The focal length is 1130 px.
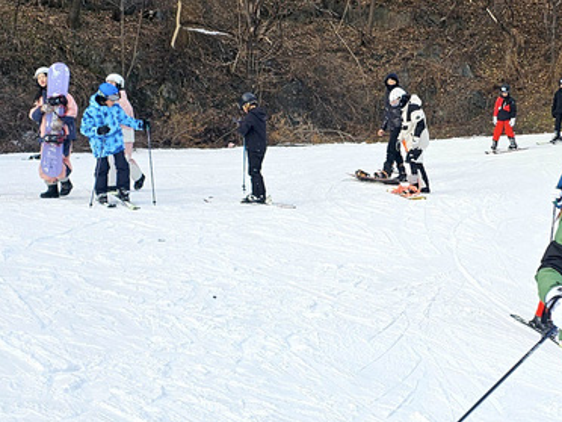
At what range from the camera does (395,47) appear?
33.3 metres

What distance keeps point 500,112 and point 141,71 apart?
1155 centimetres

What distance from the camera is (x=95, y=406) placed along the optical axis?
5.97 m

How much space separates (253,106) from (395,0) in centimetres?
2278

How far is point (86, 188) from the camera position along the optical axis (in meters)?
15.5

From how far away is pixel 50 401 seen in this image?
19.7 feet

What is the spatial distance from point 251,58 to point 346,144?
302 inches

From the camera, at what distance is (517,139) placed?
2355 centimetres

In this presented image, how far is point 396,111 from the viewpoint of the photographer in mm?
14419

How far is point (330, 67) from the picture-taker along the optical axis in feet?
103

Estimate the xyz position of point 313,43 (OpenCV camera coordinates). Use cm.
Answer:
(97, -466, 3221)

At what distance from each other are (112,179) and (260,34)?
580 inches

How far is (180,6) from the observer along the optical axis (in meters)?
30.3

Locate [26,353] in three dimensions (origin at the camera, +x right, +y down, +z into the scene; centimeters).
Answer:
(-151, 86, 697)

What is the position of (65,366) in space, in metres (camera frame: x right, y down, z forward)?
(-1.23, 0.91, 6.70)

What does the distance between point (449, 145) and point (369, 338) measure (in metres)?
15.5

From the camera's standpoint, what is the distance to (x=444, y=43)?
112 ft
